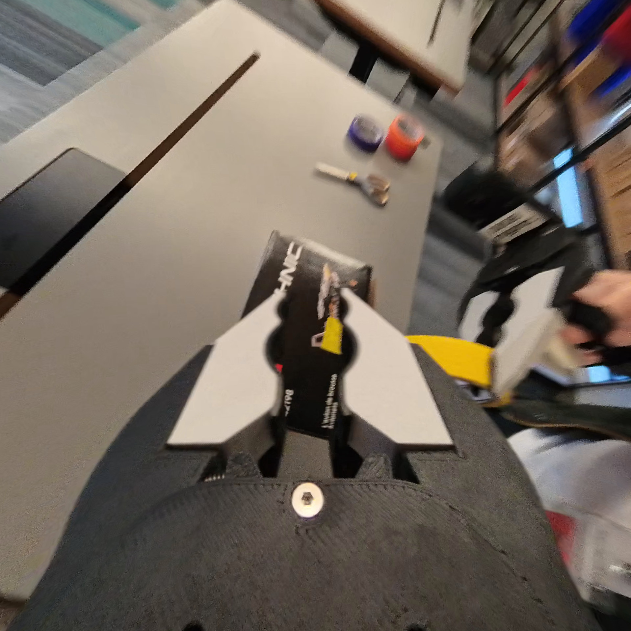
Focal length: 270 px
Quick one: depth of the spot at pixel x=375, y=82?
A) 90.1 in
B) 63.7 in
A
From the camera, how far is the spot at pixel x=557, y=288?
A) 6.8 in
B) 11.6 in
C) 2.4 in
D) 4.1 in
A
which one is more distant the spot at pixel x=498, y=207 or the spot at pixel x=44, y=404
A) the spot at pixel x=498, y=207
B) the spot at pixel x=44, y=404
B
For this image, determine the depth of the spot at pixel x=141, y=362.
A) 2.2 in
B) 14.8 in
C) 7.9 in
D) 4.2 in
B
What distance separates the spot at pixel x=219, y=404 from the camera?
A) 1.9 in
B) 2.9 in
C) 4.4 in
B
